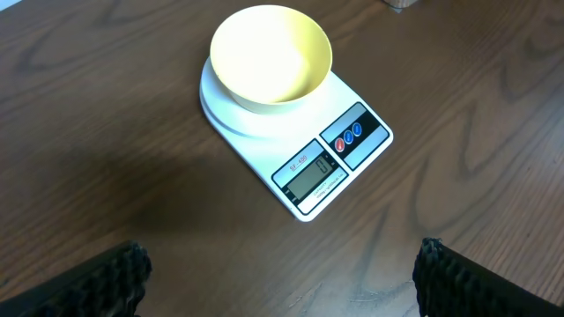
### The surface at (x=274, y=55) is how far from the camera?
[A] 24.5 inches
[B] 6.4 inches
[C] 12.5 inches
[C] 12.5 inches

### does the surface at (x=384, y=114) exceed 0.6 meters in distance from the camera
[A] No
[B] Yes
[A] No

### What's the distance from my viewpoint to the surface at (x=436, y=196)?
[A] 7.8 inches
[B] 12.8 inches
[B] 12.8 inches

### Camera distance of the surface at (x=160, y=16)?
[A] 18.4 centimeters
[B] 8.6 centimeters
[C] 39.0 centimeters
[C] 39.0 centimeters

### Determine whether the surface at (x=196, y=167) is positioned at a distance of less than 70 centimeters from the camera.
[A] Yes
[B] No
[A] Yes

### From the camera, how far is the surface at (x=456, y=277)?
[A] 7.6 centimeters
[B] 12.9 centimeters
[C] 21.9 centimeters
[A] 7.6 centimeters

